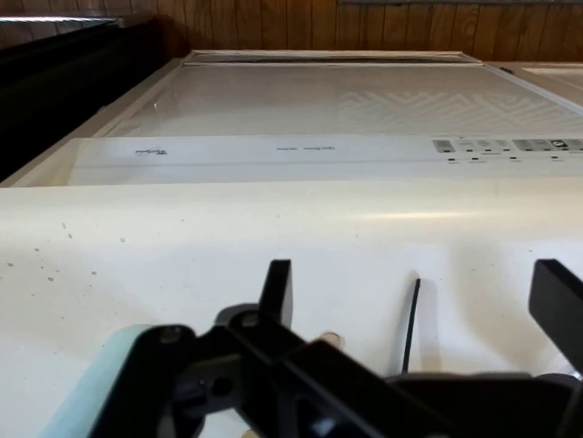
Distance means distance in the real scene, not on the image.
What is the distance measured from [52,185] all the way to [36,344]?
0.126 m

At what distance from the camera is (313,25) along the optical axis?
41.48 inches

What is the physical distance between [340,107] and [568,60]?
33.93 inches

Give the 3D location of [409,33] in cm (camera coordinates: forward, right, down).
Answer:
(106.0, 28.6, -44.7)

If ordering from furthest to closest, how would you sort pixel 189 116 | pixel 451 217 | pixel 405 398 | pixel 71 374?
pixel 189 116, pixel 71 374, pixel 451 217, pixel 405 398

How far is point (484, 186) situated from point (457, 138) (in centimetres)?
18.2

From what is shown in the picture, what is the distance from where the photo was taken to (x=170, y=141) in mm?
437

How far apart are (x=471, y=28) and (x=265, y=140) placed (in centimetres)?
87.1

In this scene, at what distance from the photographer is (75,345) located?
302mm

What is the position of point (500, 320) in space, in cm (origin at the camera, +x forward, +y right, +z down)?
(29.8, 14.5, 7.0)

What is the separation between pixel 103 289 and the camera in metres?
0.281

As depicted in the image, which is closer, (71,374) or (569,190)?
(569,190)

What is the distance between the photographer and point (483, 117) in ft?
1.704

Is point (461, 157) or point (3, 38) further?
point (3, 38)

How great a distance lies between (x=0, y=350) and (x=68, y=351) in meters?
0.041

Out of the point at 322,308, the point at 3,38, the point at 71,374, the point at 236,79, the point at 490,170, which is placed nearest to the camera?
the point at 322,308

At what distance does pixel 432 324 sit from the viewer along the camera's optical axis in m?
0.298

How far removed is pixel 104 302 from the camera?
286 mm

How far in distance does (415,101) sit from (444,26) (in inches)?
22.85

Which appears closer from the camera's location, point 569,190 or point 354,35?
point 569,190

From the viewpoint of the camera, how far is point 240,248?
26.7 centimetres

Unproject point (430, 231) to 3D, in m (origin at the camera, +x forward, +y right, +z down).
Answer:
(0.264, 0.085, 0.008)

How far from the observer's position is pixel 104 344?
0.976ft
